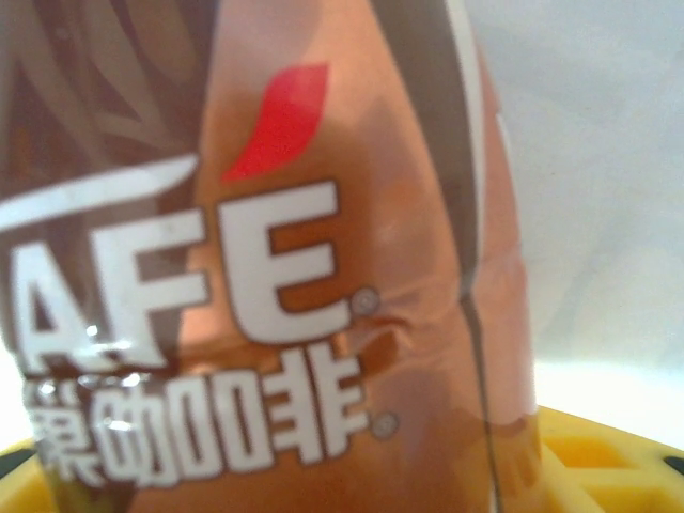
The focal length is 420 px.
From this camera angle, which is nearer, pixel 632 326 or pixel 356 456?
pixel 356 456

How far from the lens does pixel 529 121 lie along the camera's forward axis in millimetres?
90

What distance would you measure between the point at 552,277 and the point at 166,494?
9.0cm

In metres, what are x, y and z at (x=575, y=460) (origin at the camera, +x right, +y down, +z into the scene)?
(0.038, 0.033, 0.067)

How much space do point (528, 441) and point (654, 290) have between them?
59 millimetres

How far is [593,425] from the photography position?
2.83 inches

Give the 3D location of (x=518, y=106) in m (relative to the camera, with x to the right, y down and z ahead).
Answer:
(0.038, -0.032, 0.089)

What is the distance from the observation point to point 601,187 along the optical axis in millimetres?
92

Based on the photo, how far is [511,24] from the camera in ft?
0.278

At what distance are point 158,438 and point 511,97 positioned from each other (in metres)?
0.089

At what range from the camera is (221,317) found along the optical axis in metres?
0.043

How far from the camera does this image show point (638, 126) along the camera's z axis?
0.287 ft

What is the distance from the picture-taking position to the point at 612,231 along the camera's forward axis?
0.094 metres

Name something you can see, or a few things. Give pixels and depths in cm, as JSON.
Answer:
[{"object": "brown bottle", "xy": [267, 267], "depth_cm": 4.3}]

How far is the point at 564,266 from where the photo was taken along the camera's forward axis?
98 millimetres

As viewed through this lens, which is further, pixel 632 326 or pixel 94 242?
pixel 632 326
